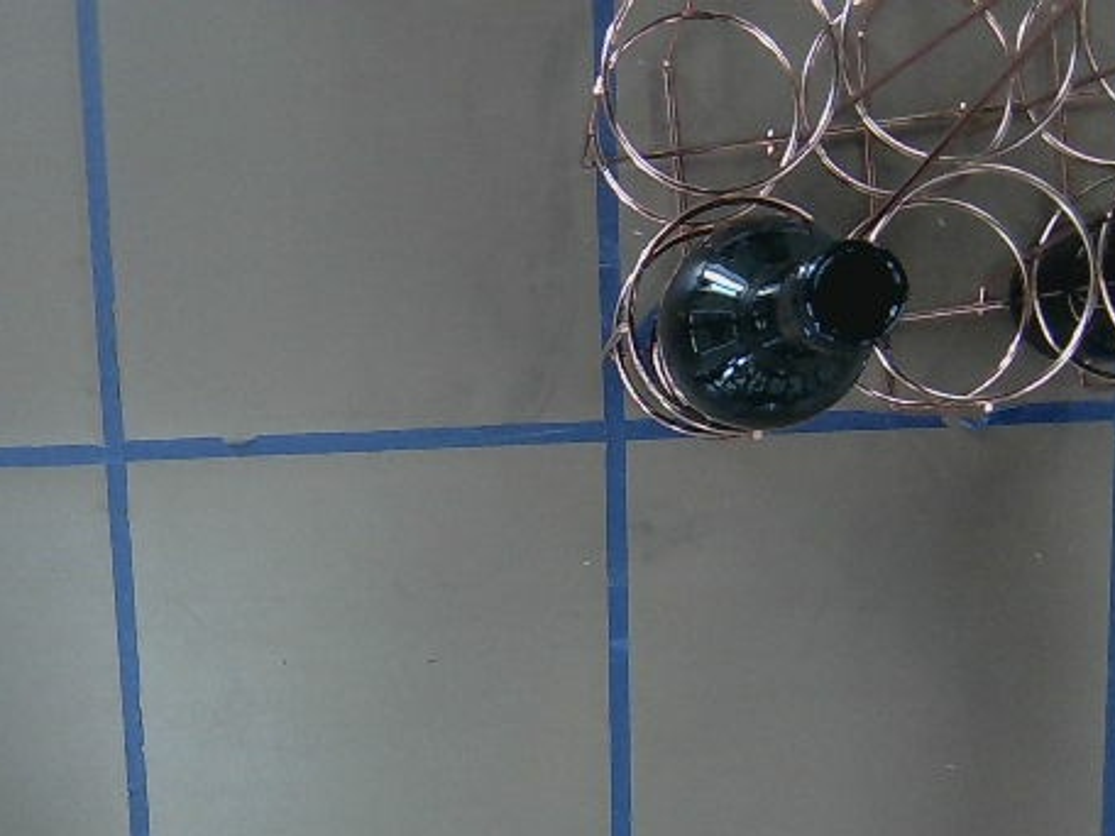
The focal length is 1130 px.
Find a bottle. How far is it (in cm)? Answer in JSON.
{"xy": [737, 355], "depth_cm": 37.3}
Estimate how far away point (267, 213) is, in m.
0.538
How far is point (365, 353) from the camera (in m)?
0.544
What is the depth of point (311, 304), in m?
0.542
